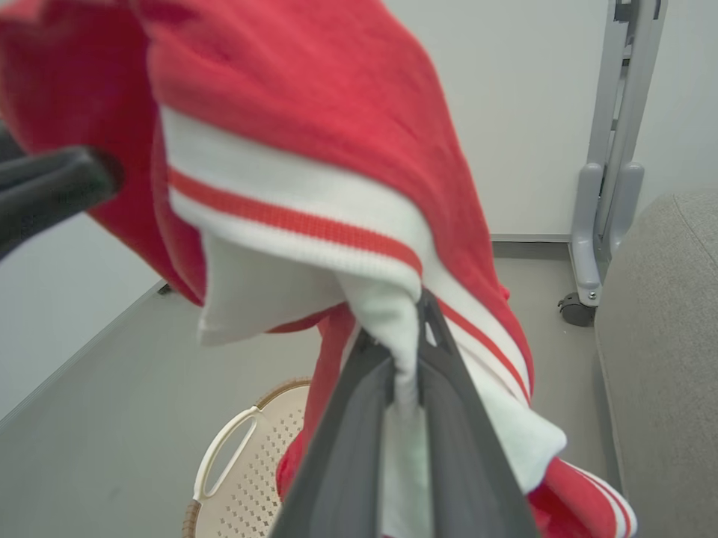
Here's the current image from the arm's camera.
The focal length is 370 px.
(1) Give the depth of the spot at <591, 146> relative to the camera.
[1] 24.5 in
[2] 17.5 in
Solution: 1
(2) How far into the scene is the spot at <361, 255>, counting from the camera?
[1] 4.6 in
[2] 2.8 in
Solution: 2
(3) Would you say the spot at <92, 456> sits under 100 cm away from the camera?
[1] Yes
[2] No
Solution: 1
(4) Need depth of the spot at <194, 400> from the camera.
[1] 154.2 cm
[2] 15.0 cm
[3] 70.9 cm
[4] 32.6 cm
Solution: 3
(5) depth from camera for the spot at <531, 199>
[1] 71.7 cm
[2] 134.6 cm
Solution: 1
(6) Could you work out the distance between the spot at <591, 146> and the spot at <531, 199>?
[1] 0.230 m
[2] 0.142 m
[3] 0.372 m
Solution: 2
